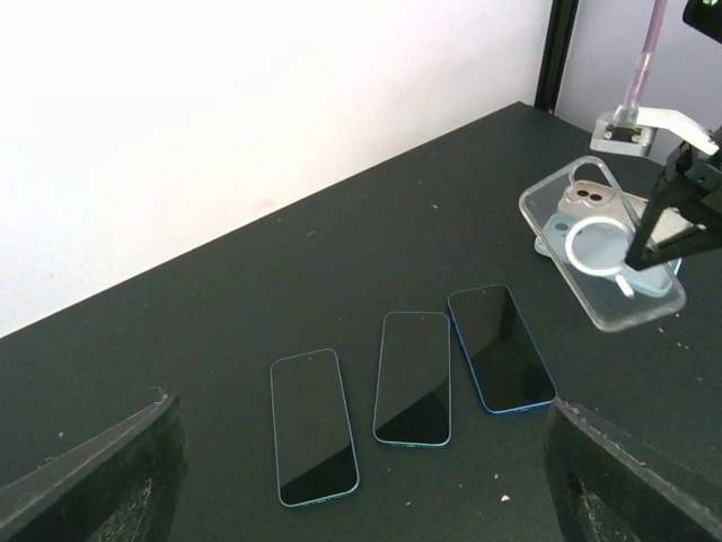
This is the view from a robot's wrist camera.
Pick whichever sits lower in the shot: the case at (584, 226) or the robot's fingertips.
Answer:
In the shot, the robot's fingertips appear lower than the case at (584, 226).
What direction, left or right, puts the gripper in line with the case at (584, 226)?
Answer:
Pretty sure it's right.
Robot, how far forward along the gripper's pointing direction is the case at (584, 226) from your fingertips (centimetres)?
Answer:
29.1cm in the pointing direction.
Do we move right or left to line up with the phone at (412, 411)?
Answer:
From what I can see, right.
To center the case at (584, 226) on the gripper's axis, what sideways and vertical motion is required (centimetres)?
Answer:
Shift 18.7cm right and 5.5cm down.
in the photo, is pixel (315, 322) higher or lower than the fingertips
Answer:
In the photo, pixel (315, 322) appears higher than the fingertips.
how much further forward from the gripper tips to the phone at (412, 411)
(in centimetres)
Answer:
Around 24.7cm to go.
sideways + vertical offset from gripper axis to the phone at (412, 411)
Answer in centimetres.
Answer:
Shift 4.3cm right and 22.4cm down.
